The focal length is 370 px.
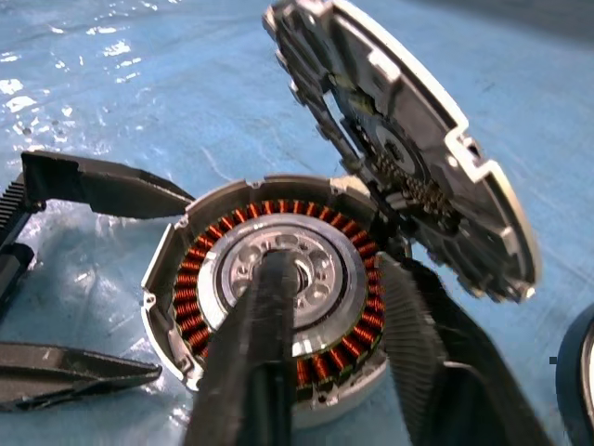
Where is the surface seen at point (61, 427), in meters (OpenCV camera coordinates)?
(-0.084, 0.073, 0.130)

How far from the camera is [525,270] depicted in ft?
0.232

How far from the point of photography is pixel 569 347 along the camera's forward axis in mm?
121

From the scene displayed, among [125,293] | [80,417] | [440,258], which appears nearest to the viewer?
[440,258]

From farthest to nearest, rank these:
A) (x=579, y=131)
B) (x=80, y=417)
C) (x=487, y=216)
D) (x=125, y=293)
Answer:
(x=579, y=131) > (x=125, y=293) > (x=80, y=417) > (x=487, y=216)

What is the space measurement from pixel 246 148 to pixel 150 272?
0.129 metres

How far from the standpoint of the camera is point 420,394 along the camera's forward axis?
67mm

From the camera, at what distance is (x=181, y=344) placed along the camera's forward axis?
0.115 m

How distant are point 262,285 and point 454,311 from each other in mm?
38

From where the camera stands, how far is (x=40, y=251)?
0.186m

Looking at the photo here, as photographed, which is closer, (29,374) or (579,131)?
(29,374)

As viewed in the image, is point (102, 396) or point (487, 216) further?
point (102, 396)

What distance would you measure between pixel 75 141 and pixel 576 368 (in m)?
0.298

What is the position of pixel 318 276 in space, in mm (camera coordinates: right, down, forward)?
(9, 18, 127)

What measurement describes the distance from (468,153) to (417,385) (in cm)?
4.4

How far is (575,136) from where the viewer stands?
230 millimetres

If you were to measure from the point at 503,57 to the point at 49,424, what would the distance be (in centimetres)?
38.9

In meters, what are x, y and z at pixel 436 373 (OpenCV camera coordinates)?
(0.024, 0.025, 0.061)

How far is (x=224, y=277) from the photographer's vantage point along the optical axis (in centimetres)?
12.7

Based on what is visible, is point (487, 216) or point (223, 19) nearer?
point (487, 216)

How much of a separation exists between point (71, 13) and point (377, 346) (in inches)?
20.14

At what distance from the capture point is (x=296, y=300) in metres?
0.121

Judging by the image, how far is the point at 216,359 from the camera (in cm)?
6.2
